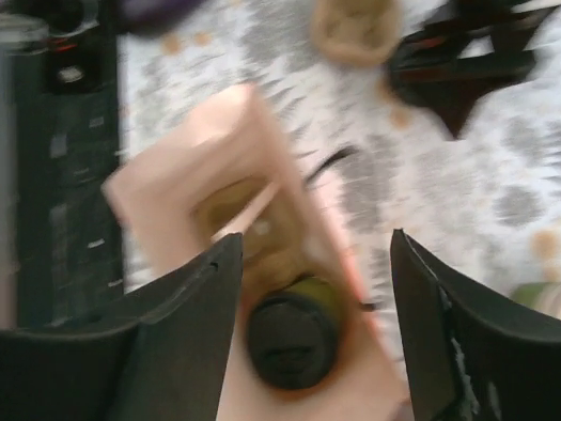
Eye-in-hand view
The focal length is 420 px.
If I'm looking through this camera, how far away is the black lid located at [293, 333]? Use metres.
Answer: About 0.369 metres from the camera.
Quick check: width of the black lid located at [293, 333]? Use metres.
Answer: The black lid located at [293, 333]: about 0.081 metres.
